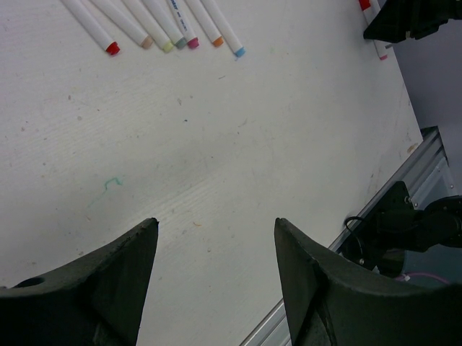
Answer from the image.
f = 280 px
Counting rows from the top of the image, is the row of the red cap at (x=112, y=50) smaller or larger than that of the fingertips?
Smaller.
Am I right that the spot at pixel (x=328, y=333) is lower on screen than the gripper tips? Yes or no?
Yes.
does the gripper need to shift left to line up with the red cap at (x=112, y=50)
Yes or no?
Yes
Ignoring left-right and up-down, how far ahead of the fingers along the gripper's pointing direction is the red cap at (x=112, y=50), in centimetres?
17.5 cm forward.
